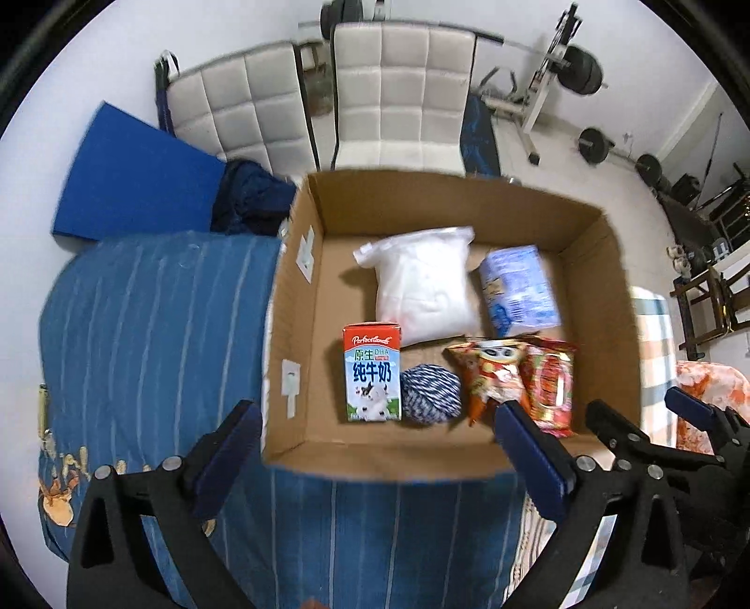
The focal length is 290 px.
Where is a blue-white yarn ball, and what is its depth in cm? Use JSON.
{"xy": [431, 394], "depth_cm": 26.1}
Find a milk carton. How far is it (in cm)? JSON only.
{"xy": [373, 375], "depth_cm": 26.9}
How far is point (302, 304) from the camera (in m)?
0.294
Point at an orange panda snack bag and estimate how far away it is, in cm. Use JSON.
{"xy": [488, 370], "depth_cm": 26.8}
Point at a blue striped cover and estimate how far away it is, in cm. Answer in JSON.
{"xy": [141, 337], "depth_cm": 34.6}
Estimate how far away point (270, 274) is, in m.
0.364
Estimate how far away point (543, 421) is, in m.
0.253
